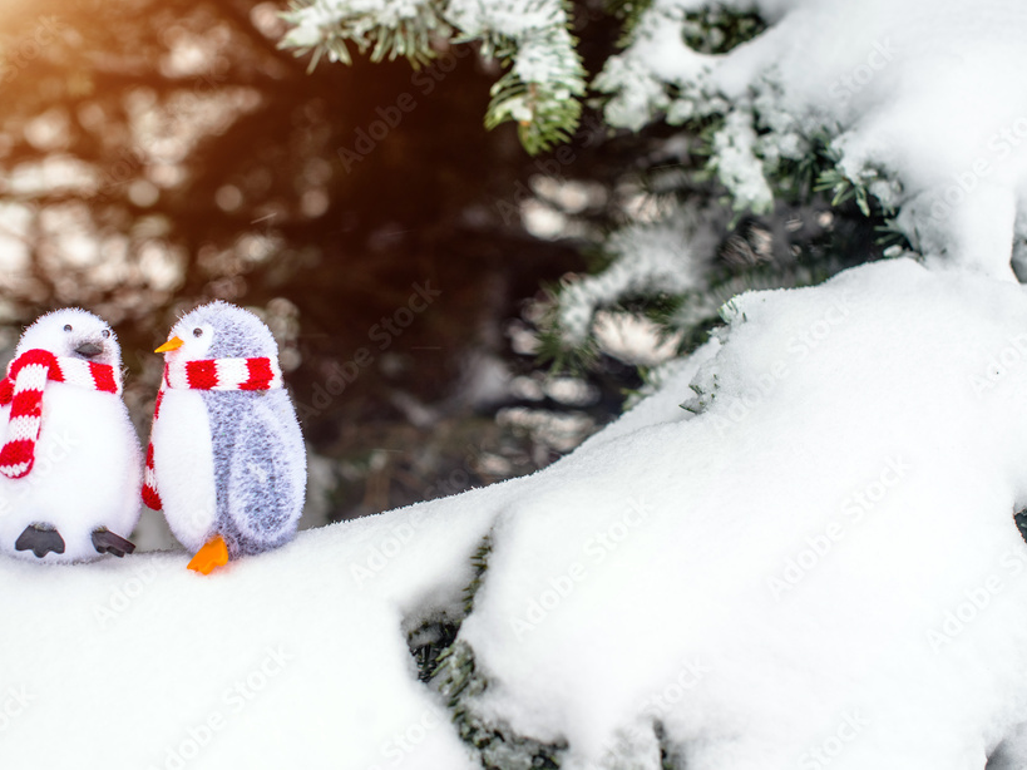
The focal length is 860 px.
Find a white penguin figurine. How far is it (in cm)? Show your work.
Pixel: (226, 440)
Endpoints: (216, 302), (233, 556)
Size in the image = sqrt((233 - 216)^2 + (556 - 302)^2) = 255 px
Physical size: about 11.2 cm
Distance = focal length * physical size / size in the image = 860 * 11.2 / 255 = 37.8 cm
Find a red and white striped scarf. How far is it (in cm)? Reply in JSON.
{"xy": [28, 406], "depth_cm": 36.7}
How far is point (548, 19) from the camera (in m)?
0.43
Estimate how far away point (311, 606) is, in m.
0.35
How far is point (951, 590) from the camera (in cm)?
32.0
